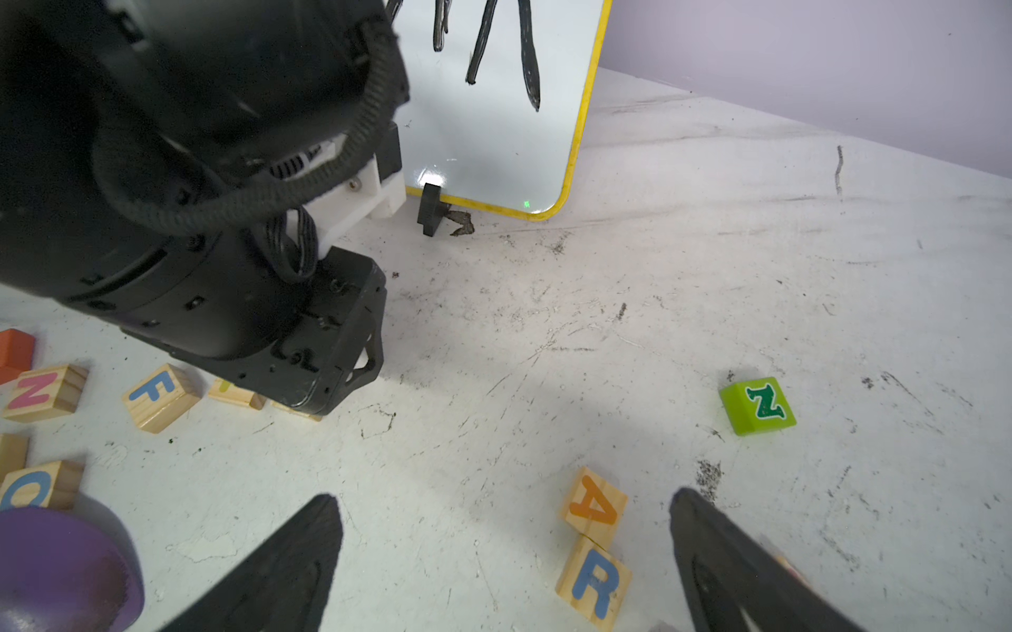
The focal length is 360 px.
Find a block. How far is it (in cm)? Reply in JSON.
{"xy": [595, 505], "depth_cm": 20.2}
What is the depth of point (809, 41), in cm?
35.3
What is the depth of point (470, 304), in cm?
27.9
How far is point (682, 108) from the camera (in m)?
0.39
